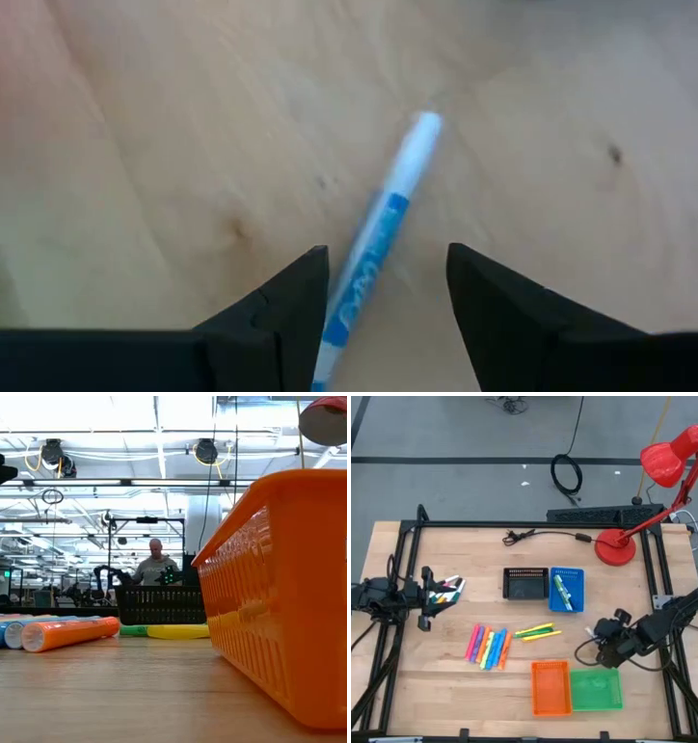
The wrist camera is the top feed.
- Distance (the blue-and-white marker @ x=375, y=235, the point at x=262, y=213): 3.9 cm
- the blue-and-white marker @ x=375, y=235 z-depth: 11.5 cm
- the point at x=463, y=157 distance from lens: 12.2 cm
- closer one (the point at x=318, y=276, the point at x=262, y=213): The point at x=318, y=276
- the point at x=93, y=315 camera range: 11.5 cm
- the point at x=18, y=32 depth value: 12.7 cm
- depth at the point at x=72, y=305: 11.6 cm
